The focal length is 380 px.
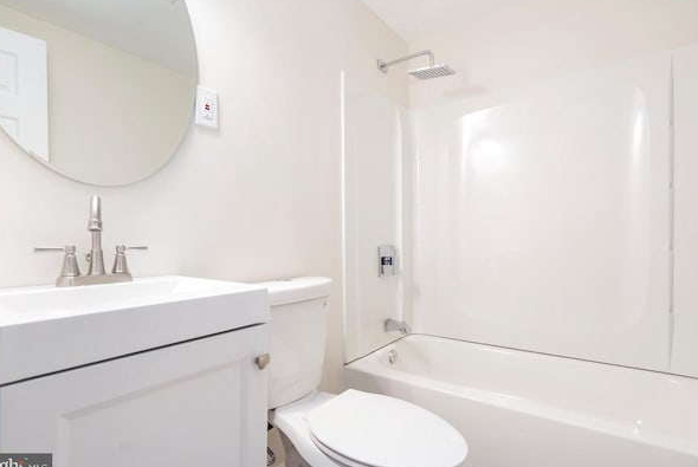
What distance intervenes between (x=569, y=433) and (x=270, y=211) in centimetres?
125

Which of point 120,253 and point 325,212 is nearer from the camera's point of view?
point 120,253

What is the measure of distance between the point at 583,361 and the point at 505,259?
0.58 m

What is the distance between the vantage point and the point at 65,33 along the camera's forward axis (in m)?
0.95

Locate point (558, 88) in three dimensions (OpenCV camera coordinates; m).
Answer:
(1.04, -0.72, 1.89)

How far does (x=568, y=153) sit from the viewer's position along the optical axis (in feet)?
6.13

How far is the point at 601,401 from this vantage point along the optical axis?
67.1 inches

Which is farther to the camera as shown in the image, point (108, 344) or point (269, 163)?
point (269, 163)

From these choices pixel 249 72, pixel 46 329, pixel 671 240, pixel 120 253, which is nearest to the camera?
pixel 46 329

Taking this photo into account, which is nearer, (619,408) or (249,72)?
(249,72)

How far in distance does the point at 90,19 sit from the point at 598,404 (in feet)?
7.58

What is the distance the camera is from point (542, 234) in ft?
6.35

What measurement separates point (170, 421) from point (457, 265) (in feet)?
5.82

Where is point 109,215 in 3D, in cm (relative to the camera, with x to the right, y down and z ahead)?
(-63, -5, 101)

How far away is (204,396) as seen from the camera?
76 cm

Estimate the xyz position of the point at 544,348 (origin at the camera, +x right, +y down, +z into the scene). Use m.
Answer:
(0.97, 0.57, 1.92)

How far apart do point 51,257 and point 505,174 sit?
194 cm

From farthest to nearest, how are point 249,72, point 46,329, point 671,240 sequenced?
point 671,240 → point 249,72 → point 46,329

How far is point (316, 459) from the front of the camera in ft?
3.33

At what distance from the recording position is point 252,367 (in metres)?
0.85

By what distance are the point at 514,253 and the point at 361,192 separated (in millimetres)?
866

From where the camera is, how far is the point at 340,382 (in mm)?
1739

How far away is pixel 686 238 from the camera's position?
1609 millimetres
